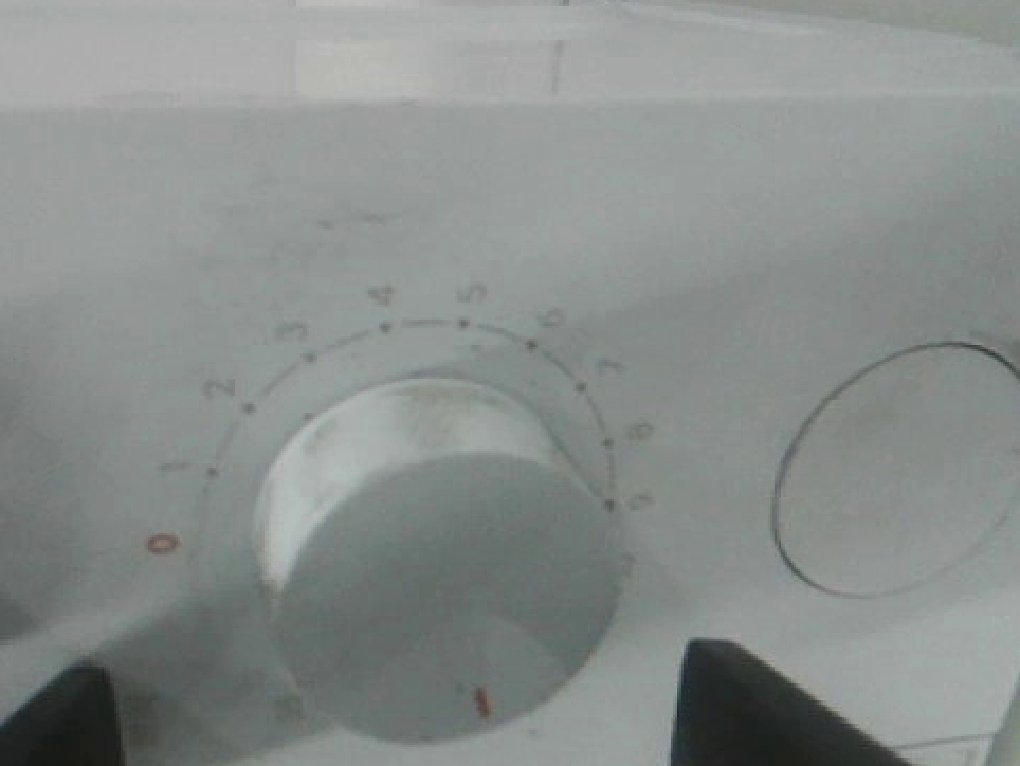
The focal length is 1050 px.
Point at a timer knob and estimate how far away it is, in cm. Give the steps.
Location: (443, 563)
Opposite edges: (374, 385), (494, 724)
Size in the image = sqrt((494 - 374)^2 + (724 - 385)^2) = 360 px
Real size ≈ 3.9 cm
Distance from the camera = focal length * real size / size in the image = 1050 * 3.9 / 360 = 11.4 cm
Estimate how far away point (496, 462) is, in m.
0.10
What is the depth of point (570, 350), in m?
0.12
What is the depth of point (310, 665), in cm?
10.8
